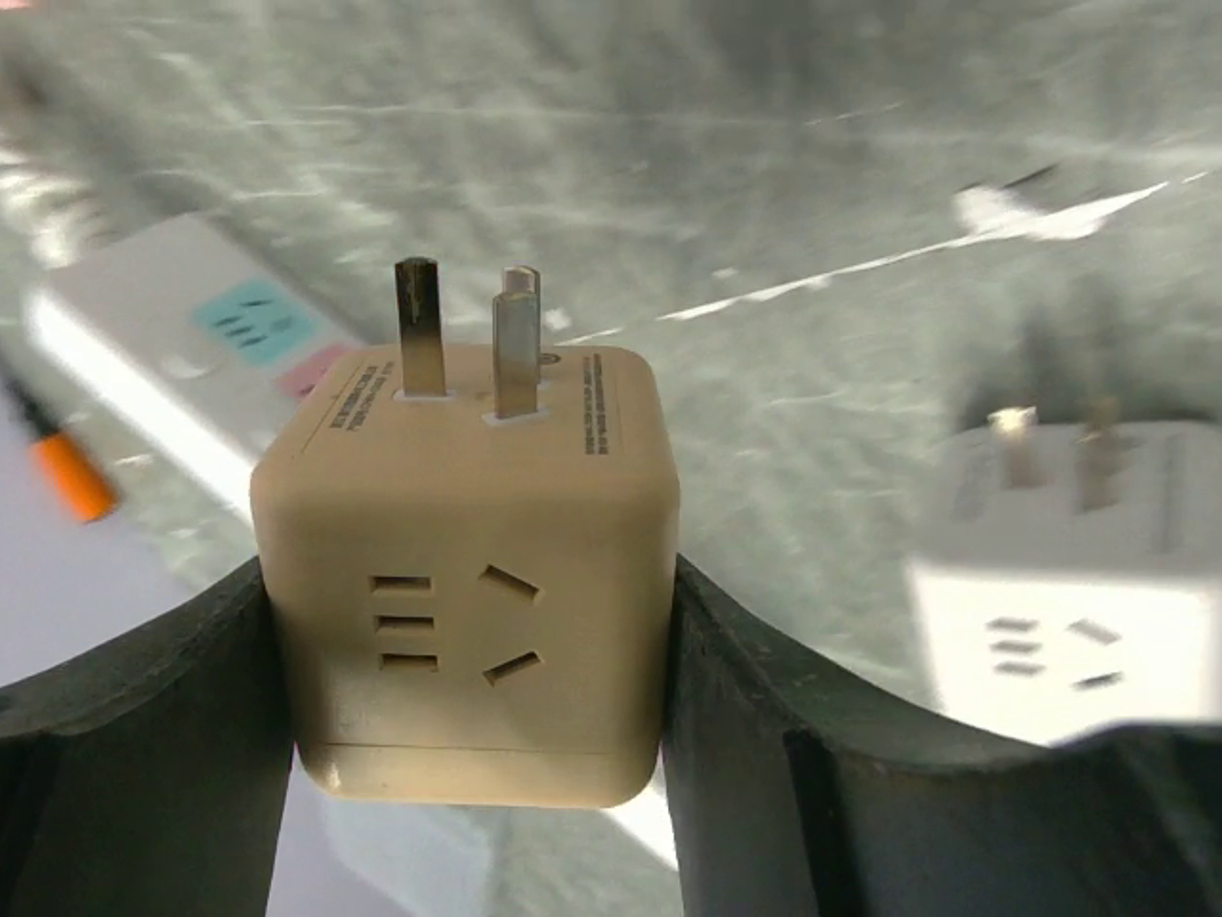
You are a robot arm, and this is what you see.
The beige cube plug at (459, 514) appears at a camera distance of 10 centimeters.
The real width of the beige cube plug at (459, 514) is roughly 5 centimeters.
